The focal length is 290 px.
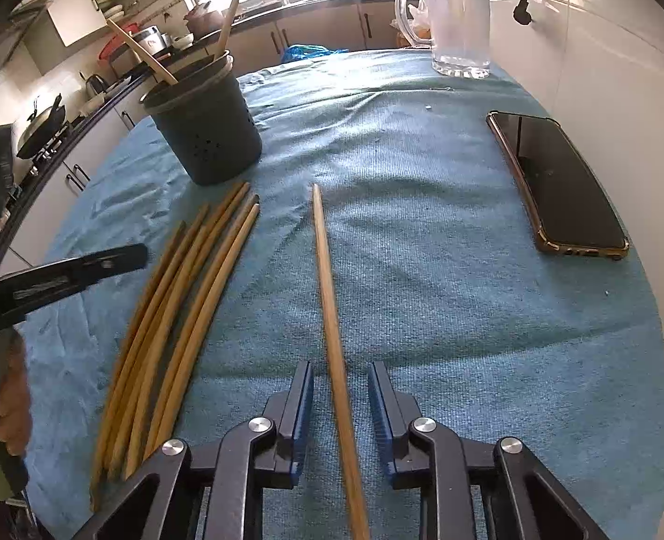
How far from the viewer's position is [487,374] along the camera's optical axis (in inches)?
4.41

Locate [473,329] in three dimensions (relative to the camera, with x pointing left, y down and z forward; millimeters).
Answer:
(-68, 28, 125)

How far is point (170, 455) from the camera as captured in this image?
5.8cm

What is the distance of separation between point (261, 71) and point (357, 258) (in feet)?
1.49

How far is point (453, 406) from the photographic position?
0.355ft

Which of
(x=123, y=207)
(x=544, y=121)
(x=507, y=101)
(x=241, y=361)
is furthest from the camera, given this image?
(x=123, y=207)

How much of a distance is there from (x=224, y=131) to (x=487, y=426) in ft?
0.84

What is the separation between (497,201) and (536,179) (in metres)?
0.04

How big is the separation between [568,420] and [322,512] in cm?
12.2

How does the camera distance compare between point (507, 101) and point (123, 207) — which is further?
point (123, 207)

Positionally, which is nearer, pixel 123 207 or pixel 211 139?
pixel 211 139

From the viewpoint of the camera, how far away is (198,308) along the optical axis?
0.524 feet

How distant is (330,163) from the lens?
21.4 cm

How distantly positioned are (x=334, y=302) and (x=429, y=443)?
9.0cm

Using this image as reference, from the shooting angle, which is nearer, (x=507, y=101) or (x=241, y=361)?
(x=241, y=361)

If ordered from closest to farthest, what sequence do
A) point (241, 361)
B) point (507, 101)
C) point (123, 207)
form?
point (241, 361) < point (507, 101) < point (123, 207)

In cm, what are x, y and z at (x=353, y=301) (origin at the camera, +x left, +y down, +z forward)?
(-1.1, 1.6, 14.7)

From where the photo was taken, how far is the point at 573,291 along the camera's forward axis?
120 millimetres

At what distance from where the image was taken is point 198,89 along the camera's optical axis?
160 millimetres

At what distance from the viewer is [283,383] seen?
13.0cm

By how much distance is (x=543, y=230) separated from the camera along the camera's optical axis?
0.14 meters

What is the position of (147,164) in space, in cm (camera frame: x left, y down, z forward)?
(24.7, -14.7, 31.3)

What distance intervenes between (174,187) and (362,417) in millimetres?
264
